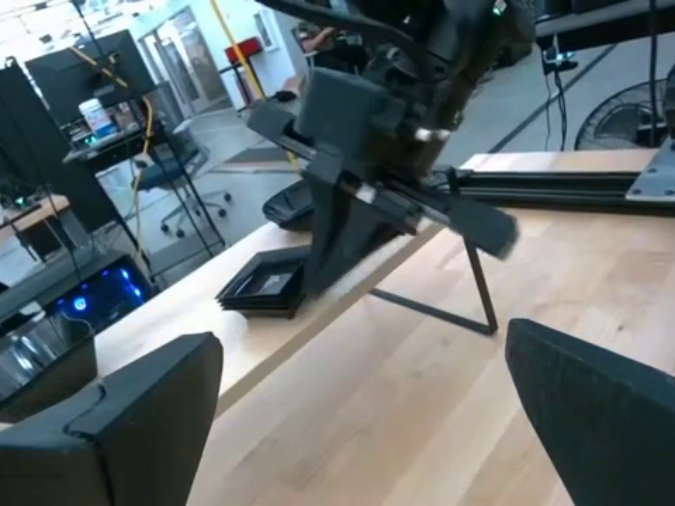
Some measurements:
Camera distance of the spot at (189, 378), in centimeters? 8.4 centimeters
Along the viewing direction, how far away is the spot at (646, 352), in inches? 15.0 inches
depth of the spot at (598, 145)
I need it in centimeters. 168.7 centimeters
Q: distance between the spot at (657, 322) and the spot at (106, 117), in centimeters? 279.9 centimeters
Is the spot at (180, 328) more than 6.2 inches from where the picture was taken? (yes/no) Yes
